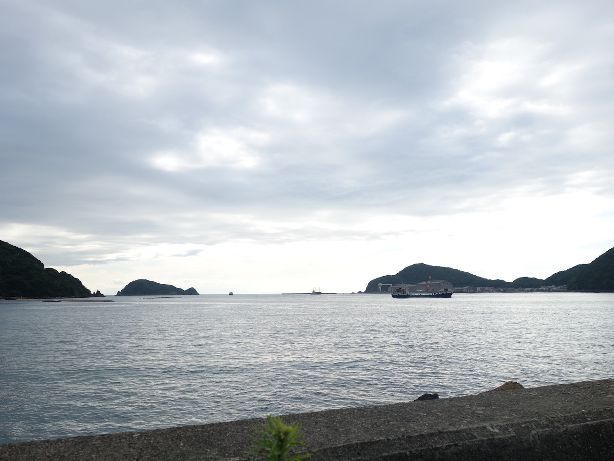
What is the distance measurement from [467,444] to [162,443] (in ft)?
10.1

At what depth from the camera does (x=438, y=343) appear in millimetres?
41562

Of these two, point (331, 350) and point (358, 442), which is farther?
point (331, 350)

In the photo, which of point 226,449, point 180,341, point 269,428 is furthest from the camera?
point 180,341

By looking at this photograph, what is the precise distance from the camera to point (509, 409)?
4.70 metres

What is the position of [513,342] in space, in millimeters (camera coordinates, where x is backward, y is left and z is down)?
(-41781, -21920, 11889)

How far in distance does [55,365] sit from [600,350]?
1792 inches

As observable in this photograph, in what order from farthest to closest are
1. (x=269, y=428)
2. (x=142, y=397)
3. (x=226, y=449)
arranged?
(x=142, y=397)
(x=226, y=449)
(x=269, y=428)

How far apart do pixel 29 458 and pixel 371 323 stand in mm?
67657

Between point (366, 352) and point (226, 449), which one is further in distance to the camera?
point (366, 352)

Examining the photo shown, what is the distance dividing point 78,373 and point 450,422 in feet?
92.1

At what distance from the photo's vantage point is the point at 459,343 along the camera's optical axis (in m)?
41.2

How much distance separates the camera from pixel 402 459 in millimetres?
3768

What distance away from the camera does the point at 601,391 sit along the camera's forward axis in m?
5.38

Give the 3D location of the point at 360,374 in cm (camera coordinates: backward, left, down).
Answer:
(-2506, -338, 918)

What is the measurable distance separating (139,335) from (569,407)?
2044 inches

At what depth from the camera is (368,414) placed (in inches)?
183

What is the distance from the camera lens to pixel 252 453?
12.0 feet

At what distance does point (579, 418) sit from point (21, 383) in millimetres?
27583

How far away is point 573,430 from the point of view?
425 centimetres

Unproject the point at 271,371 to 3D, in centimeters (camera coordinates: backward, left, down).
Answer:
(-2638, 236, 943)

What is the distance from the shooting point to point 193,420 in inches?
636

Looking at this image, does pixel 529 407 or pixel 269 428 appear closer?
pixel 269 428
